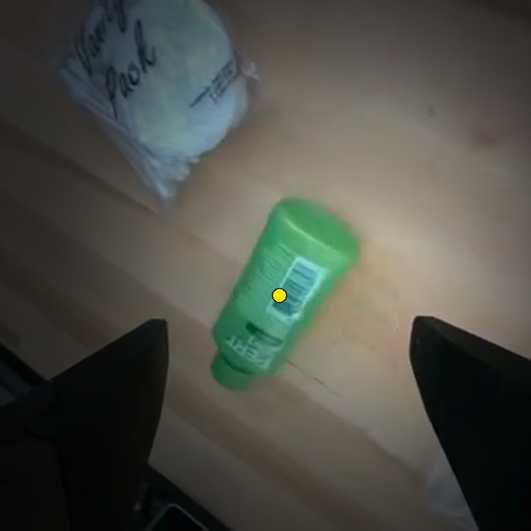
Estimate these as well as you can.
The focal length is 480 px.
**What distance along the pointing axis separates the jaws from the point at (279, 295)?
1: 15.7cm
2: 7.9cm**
2

